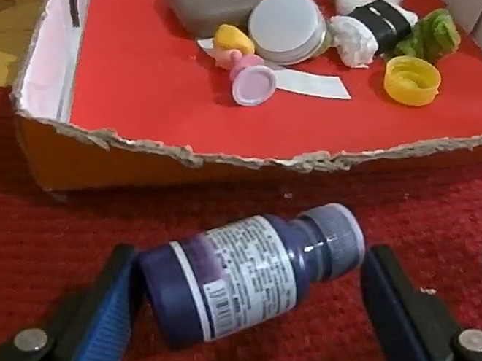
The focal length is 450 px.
(1) Sliding the yellow cap at (411, 79) straight sideways out of the frame, which way is the longer trip, right or left?
[a] left
[b] right
Solution: [a] left
(2) If they were matching objects, which would take up more pixels in this wrist-camera shot, the purple bottle at (224, 280) or the yellow cap at (411, 79)?
[a] the purple bottle
[b] the yellow cap
Solution: [a] the purple bottle
(3) Scanning the image like a line of English text, which would you come to first, the purple bottle at (224, 280) or the yellow cap at (411, 79)?
[a] the yellow cap
[b] the purple bottle
Solution: [b] the purple bottle
(4) Suppose a depth sensor's output is colored so far things are bright and near things are dark. Which of the yellow cap at (411, 79) or the purple bottle at (224, 280) shows up brighter?
[a] the yellow cap
[b] the purple bottle
Solution: [a] the yellow cap
(5) Starting a slow downward pan at the top of the picture, which would a viewer see before the other: the purple bottle at (224, 280) or the yellow cap at (411, 79)?
[a] the yellow cap
[b] the purple bottle
Solution: [a] the yellow cap
